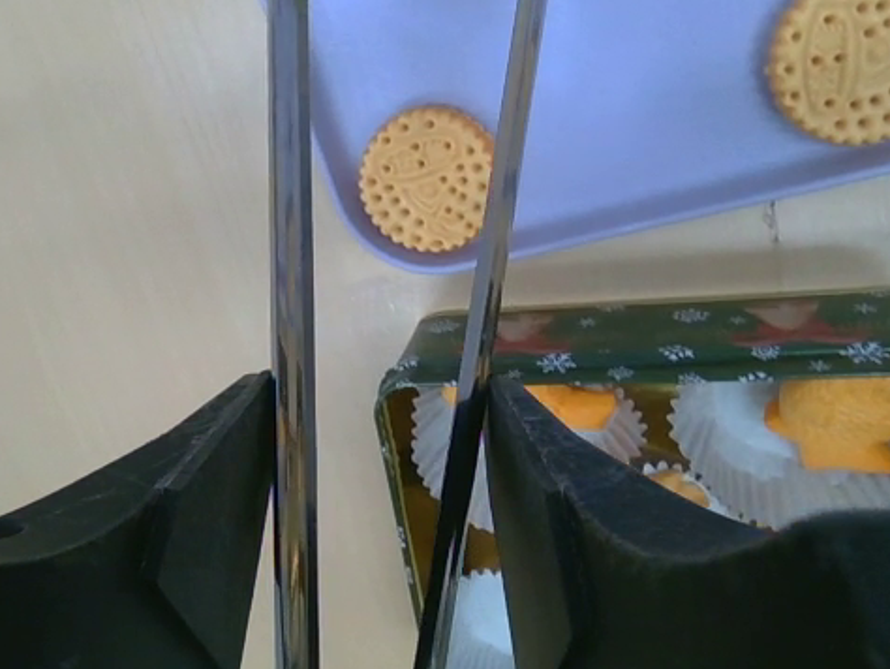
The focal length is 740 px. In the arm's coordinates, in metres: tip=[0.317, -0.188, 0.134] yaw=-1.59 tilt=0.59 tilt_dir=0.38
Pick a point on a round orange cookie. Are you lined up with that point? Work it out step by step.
Round orange cookie: at (425, 179)
Going straight down, the gripper lands at: (470, 249)
Offset right in the image ≈ -0.015 m
Offset up in the image ≈ 0.024 m
Image right, in the arm's axes = (cos(yaw), sin(yaw)) = (cos(-1.59), sin(-1.59)) = (-0.019, -1.000)
Image up, in the arm's axes = (-sin(yaw), cos(yaw)) = (1.000, -0.019)
Move = offset right * image right + offset up * image up = -0.015 * (-0.019, -1.000) + 0.024 * (1.000, -0.019) = (0.024, 0.015) m
Target = tip + move = (0.317, -0.188) + (0.024, 0.015) = (0.341, -0.173) m
Length of the move = sqrt(0.024^2 + 0.015^2) = 0.028 m
Lined up (within 0.02 m)? 0.028 >= 0.02, so no
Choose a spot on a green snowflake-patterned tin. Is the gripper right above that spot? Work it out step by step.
Green snowflake-patterned tin: at (688, 339)
Going straight down, the gripper lands at: (470, 249)
Offset right in the image ≈ 0.069 m
Offset up in the image ≈ -0.017 m
Image right, in the arm's axes = (cos(yaw), sin(yaw)) = (cos(-1.59), sin(-1.59)) = (-0.019, -1.000)
Image up, in the arm's axes = (-sin(yaw), cos(yaw)) = (1.000, -0.019)
Move = offset right * image right + offset up * image up = 0.069 * (-0.019, -1.000) + (-0.017) * (1.000, -0.019) = (-0.018, -0.069) m
Target = tip + move = (0.317, -0.188) + (-0.018, -0.069) = (0.299, -0.257) m
Length of the move = sqrt((-0.018)^2 + (-0.069)^2) = 0.071 m
Lined up (within 0.02 m)? 0.071 >= 0.02, so no
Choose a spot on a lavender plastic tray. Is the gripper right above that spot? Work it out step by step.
Lavender plastic tray: at (629, 72)
Going straight down, the gripper lands at: (470, 249)
Offset right in the image ≈ 0.046 m
Offset up in the image ≈ 0.057 m
Image right, in the arm's axes = (cos(yaw), sin(yaw)) = (cos(-1.59), sin(-1.59)) = (-0.019, -1.000)
Image up, in the arm's axes = (-sin(yaw), cos(yaw)) = (1.000, -0.019)
Move = offset right * image right + offset up * image up = 0.046 * (-0.019, -1.000) + 0.057 * (1.000, -0.019) = (0.056, -0.047) m
Target = tip + move = (0.317, -0.188) + (0.056, -0.047) = (0.373, -0.235) m
Length of the move = sqrt(0.056^2 + (-0.047)^2) = 0.073 m
Lined up (within 0.02 m)? 0.073 >= 0.02, so no
